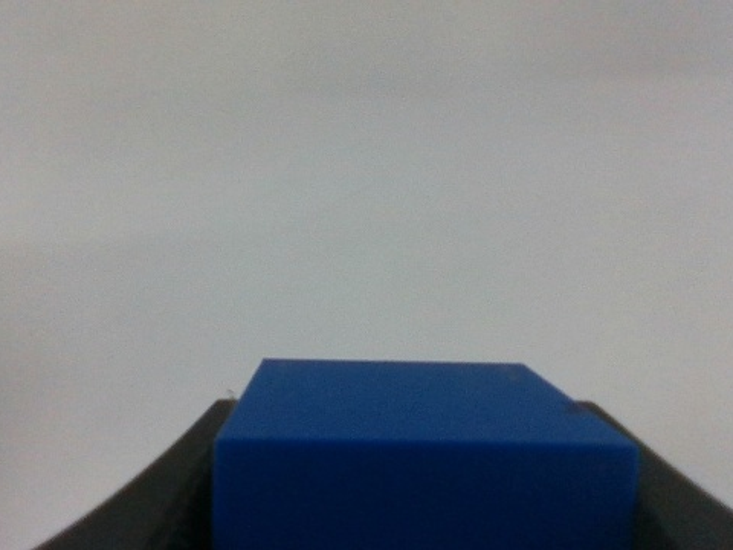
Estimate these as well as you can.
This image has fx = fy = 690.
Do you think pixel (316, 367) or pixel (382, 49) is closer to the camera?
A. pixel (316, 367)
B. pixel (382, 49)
A. pixel (316, 367)
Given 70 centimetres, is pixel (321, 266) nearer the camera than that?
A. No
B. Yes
B. Yes
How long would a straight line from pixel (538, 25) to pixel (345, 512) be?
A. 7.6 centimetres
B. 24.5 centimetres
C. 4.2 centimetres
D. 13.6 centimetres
B. 24.5 centimetres
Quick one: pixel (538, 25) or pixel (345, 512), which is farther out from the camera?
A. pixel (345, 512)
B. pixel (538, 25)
B. pixel (538, 25)
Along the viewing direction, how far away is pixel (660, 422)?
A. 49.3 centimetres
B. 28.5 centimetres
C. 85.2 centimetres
B. 28.5 centimetres
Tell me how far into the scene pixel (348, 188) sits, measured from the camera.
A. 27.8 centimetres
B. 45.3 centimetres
A. 27.8 centimetres
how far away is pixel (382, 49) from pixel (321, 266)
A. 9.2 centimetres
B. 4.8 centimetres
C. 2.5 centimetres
A. 9.2 centimetres
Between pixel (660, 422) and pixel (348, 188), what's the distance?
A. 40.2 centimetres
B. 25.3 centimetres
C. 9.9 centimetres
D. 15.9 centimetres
D. 15.9 centimetres
